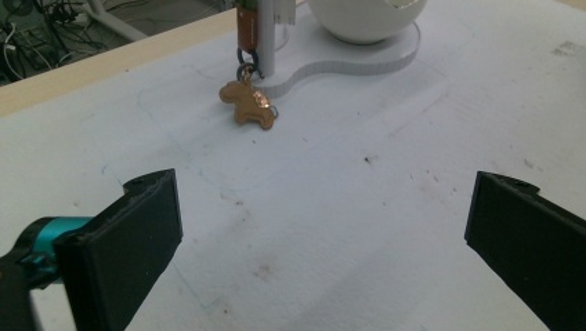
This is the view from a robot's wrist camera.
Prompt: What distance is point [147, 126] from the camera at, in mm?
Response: approx. 272 mm

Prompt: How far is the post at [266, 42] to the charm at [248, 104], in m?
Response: approx. 0.059 m

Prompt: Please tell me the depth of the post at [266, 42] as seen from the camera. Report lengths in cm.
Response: approx. 27.4 cm

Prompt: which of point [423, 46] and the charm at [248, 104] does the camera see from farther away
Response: point [423, 46]

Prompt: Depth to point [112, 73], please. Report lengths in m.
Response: approx. 0.344 m

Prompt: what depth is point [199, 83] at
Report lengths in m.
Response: approx. 0.311 m

